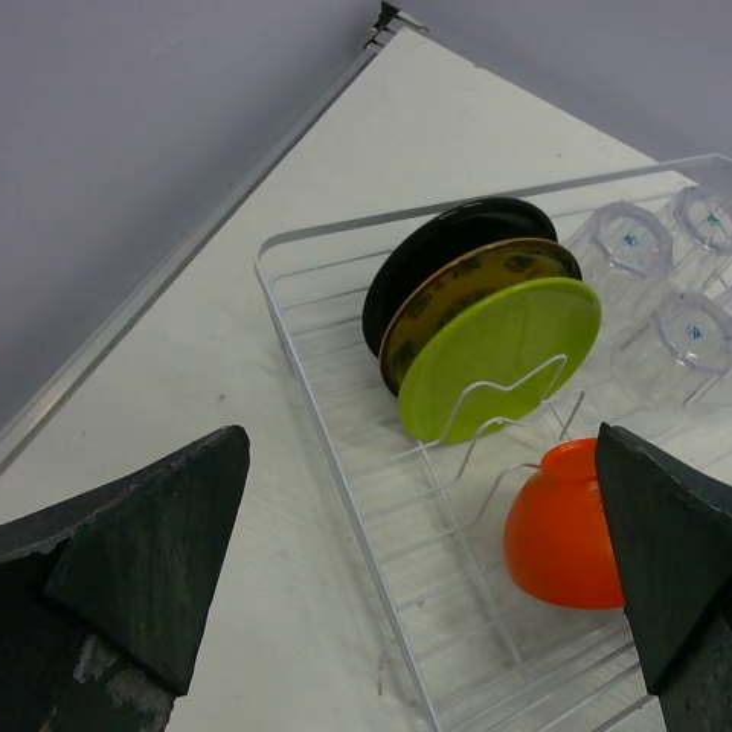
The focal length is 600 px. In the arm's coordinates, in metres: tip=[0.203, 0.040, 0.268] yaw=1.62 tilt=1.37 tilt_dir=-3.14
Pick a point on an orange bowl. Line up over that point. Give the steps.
Orange bowl: pixel (555, 532)
Where the gripper would land: (330, 614)
Offset right in the image ≈ 0.108 m
Offset up in the image ≈ 0.031 m
Image right, in the arm's axes = (cos(yaw), sin(yaw)) = (cos(1.62), sin(1.62)) = (-0.049, 0.999)
Image up, in the arm's axes = (-sin(yaw), cos(yaw)) = (-0.999, -0.049)
Move = offset right × image right + offset up × image up = 0.108 × (-0.049, 0.999) + 0.031 × (-0.999, -0.049) = (-0.036, 0.106) m
Target = tip + move = (0.203, 0.040) + (-0.036, 0.106) = (0.167, 0.146) m
Length of the move = √((-0.036)² + 0.106²) = 0.112 m
Lined up before moving (within 0.02 m)? 0.112 ≥ 0.02, so no
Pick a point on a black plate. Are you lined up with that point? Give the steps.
Black plate: pixel (481, 221)
Where the gripper would land: (330, 614)
Offset right in the image ≈ 0.059 m
Offset up in the image ≈ 0.204 m
Image right, in the arm's axes = (cos(yaw), sin(yaw)) = (cos(1.62), sin(1.62)) = (-0.049, 0.999)
Image up, in the arm's axes = (-sin(yaw), cos(yaw)) = (-0.999, -0.049)
Move = offset right × image right + offset up × image up = 0.059 × (-0.049, 0.999) + 0.204 × (-0.999, -0.049) = (-0.207, 0.049) m
Target = tip + move = (0.203, 0.040) + (-0.207, 0.049) = (-0.004, 0.089) m
Length of the move = √((-0.207)² + 0.049²) = 0.213 m
Lined up (within 0.02 m)? 0.213 ≥ 0.02, so no
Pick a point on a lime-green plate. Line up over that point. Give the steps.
Lime-green plate: pixel (532, 321)
Where the gripper would land: (330, 614)
Offset right in the image ≈ 0.097 m
Offset up in the image ≈ 0.152 m
Image right, in the arm's axes = (cos(yaw), sin(yaw)) = (cos(1.62), sin(1.62)) = (-0.049, 0.999)
Image up, in the arm's axes = (-sin(yaw), cos(yaw)) = (-0.999, -0.049)
Move = offset right × image right + offset up × image up = 0.097 × (-0.049, 0.999) + 0.152 × (-0.999, -0.049) = (-0.157, 0.089) m
Target = tip + move = (0.203, 0.040) + (-0.157, 0.089) = (0.046, 0.129) m
Length of the move = √((-0.157)² + 0.089²) = 0.180 m
Lined up before moving (within 0.02 m)? 0.180 ≥ 0.02, so no
